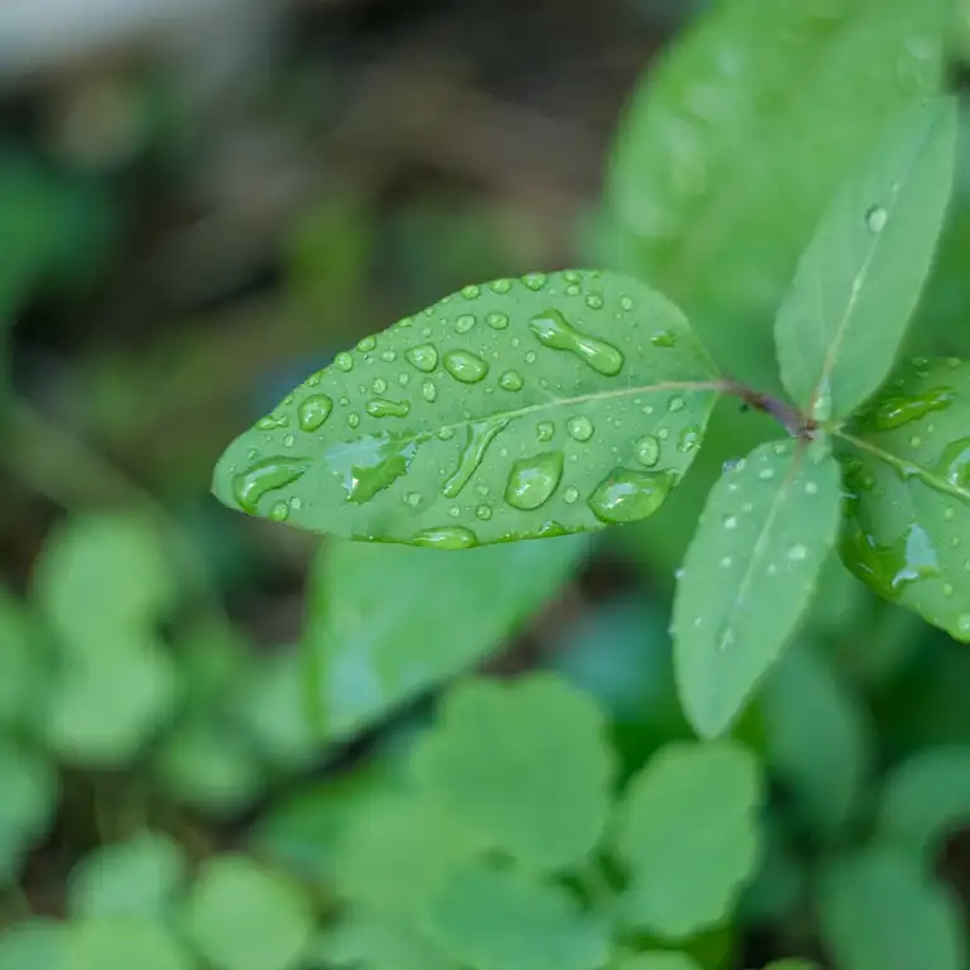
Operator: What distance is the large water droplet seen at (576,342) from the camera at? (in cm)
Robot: 15.2 cm
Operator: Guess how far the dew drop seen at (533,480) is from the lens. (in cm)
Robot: 14.7 cm
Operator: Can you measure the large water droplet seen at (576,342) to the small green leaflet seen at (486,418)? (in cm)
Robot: 1.1 cm
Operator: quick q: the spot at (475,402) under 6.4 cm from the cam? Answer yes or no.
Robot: no
